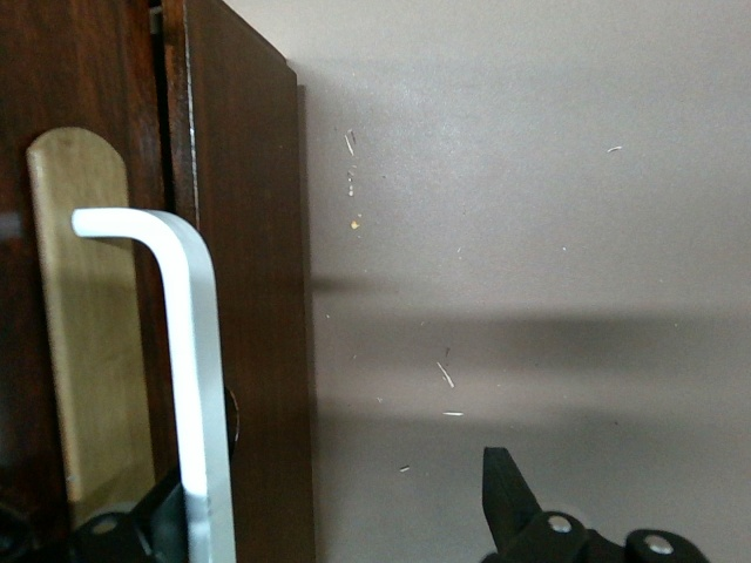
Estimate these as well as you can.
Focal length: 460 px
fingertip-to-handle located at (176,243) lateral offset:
left by 0.04 m
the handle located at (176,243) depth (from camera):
0.11 m
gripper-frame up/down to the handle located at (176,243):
up by 0.08 m
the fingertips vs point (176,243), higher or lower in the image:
lower
